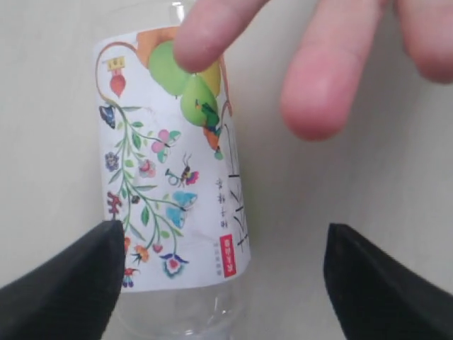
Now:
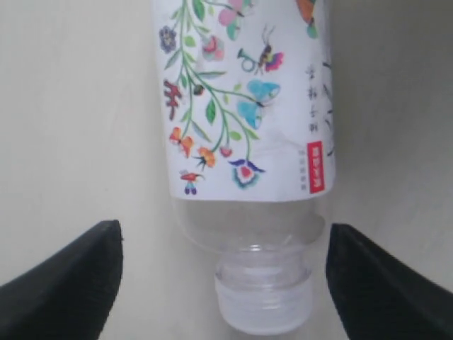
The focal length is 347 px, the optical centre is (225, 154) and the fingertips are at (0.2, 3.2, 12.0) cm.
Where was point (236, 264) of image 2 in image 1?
out of view
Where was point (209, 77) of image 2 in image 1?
[144, 189]
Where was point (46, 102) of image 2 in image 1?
out of view
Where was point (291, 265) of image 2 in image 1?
out of view
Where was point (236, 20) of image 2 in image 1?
[164, 149]
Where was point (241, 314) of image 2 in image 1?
out of view
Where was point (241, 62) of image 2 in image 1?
[168, 178]
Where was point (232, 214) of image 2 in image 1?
[164, 302]
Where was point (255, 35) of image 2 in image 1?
[178, 159]
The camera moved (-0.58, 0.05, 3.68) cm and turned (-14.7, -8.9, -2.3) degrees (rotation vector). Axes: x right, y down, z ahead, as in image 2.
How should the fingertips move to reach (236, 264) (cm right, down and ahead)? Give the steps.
In image 1: out of view, so can't triangulate
Depth ≈ 13.6 cm
Right of the camera = (x - centre x) × depth / focal length = (236 - 225) × 13.6 / 347 = 0.4 cm
Down from the camera = (y - centre y) × depth / focal length = (264 - 154) × 13.6 / 347 = 4.3 cm
From the fingertips = (right, down, depth) - fingertips = (0.4, 4.3, 13.6) - (0.2, 3.2, 12.0) = (0.2, 1.1, 1.6) cm
If I closed now, would that point be between the fingertips? maybe
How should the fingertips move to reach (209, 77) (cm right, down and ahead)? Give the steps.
In image 1: (144, 189)
Lens distortion: small
Corrected for the turn = (144, 189) rotated by (14.7, 8.9, 2.3) degrees = (200, 97)
Disparity in y = 97 - 77 = 20 px
Pixels from centre = 97 - 154 = -57 px
Depth = (focal length × move down - pixels from centre × move ahead) / disparity = (347 × 0.05 - (-57) × 3.68) / 20 = (17.35 - (-209.76)) / 20 = 227.11 / 20 = 11.4 cm
Right of the camera = (x - centre x) × depth / focal length = (209 - 225) × 11.4 / 347 = -0.5 cm
Down from the camera = (y - centre y) × depth / focal length = (77 - 154) × 11.4 / 347 = -2.5 cm
From the fingertips = (right, down, depth) - fingertips = (-0.5, -2.5, 11.4) - (0.2, 3.2, 12.0) = (-0.7, -5.7, -0.6) cm
If I closed now, would that point be between the fingertips? no
